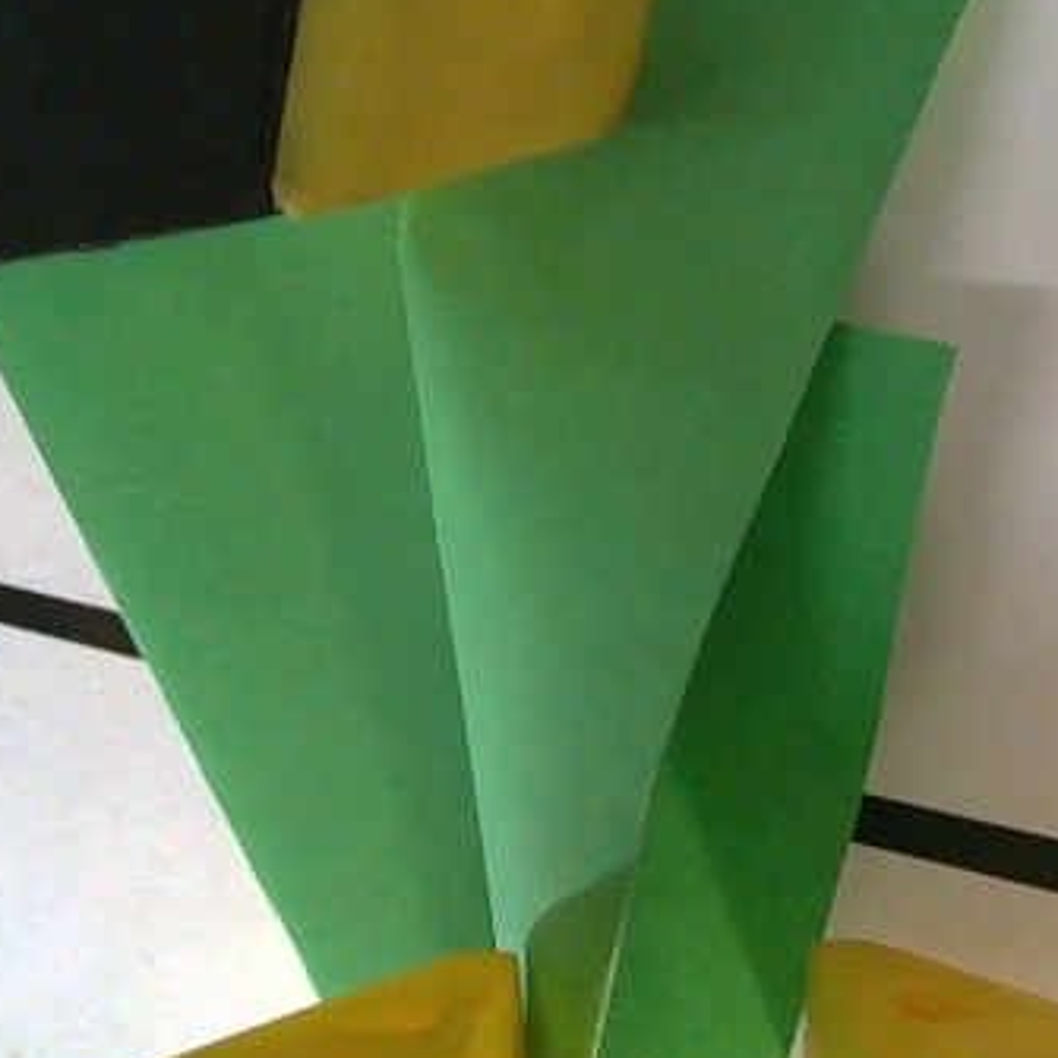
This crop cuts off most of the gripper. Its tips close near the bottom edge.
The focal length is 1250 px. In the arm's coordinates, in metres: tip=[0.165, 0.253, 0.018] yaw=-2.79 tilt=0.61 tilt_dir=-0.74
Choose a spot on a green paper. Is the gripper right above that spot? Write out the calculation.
Green paper: at (772, 746)
Going straight down, the gripper lands at: (683, 996)
Offset right in the picture ≈ 0.007 m
Offset up in the picture ≈ 0.020 m
Picture right, in the arm's axes = (cos(yaw), sin(yaw)) = (cos(-2.79), sin(-2.79)) = (-0.939, -0.344)
Picture up, in the arm's axes = (-sin(yaw), cos(yaw)) = (0.344, -0.939)
Move = offset right × picture right + offset up × picture up = 0.007 × (-0.939, -0.344) + 0.020 × (0.344, -0.939) = (0.000, -0.021) m
Goal = tip + move = (0.165, 0.253) + (0.000, -0.021) = (0.165, 0.232) m
Length of the move = √(0.000² + (-0.021)²) = 0.021 m
Lined up (within 0.02 m)? 0.021 ≥ 0.02, so no
